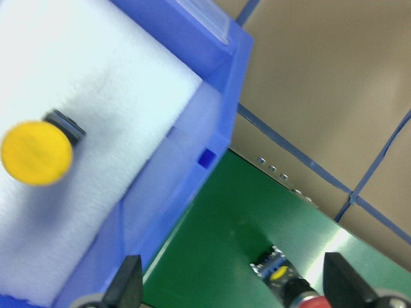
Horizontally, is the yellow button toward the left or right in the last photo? Left
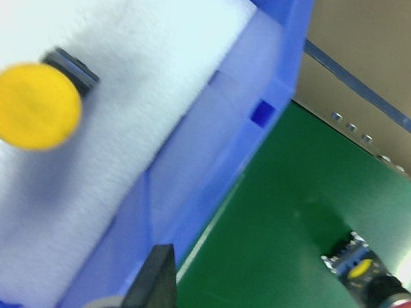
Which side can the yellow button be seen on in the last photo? Left
